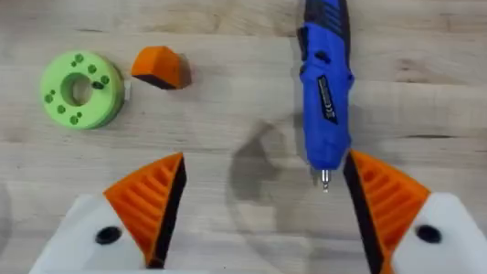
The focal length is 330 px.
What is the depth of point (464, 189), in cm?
37.0
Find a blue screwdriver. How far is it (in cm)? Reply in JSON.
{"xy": [323, 34], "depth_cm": 33.9}
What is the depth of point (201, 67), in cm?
38.4
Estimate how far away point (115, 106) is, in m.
0.378
